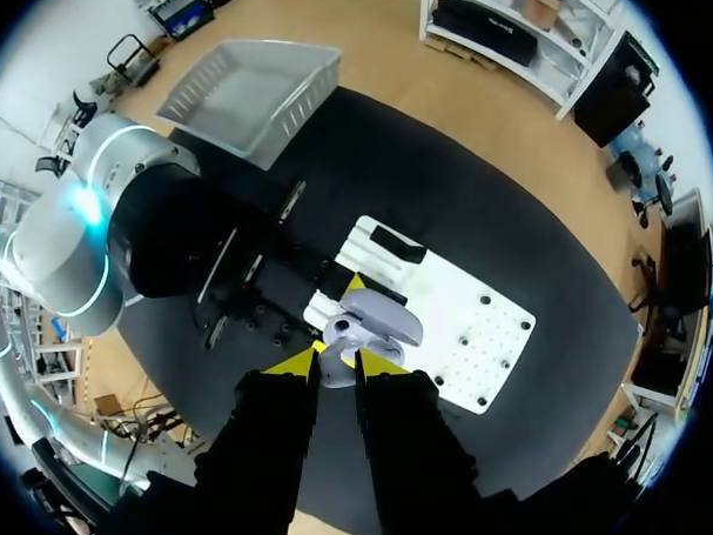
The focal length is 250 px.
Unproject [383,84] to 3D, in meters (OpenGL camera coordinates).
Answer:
(0.173, 1.086, -1.179)

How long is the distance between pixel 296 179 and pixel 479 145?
1.179 m

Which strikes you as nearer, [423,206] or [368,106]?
[423,206]

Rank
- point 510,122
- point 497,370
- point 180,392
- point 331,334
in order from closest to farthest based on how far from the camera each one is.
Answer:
point 331,334
point 497,370
point 180,392
point 510,122

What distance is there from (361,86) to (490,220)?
133.7cm

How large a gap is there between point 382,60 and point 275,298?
5.474 ft

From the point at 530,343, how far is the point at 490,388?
0.089 meters

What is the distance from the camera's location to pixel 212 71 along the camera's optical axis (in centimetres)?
35.4

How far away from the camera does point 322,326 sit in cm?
31.2

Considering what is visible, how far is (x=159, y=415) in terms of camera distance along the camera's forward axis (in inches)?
25.28

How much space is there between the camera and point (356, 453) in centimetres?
29.6

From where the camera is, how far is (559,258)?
0.299 metres

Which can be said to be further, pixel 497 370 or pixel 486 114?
pixel 486 114

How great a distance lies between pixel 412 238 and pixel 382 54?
5.409 feet

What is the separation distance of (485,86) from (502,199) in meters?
1.482

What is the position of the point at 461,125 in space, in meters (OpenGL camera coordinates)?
(0.581, 0.772, -1.114)

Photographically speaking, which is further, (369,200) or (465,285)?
(369,200)

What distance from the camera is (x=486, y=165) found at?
12.84 inches

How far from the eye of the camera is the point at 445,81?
3.784 feet

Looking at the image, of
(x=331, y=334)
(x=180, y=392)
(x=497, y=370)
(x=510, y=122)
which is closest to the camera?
(x=331, y=334)

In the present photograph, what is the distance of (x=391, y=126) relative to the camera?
34.4cm

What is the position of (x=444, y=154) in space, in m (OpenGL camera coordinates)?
(0.135, 0.169, -0.332)

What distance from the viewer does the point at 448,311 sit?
302mm
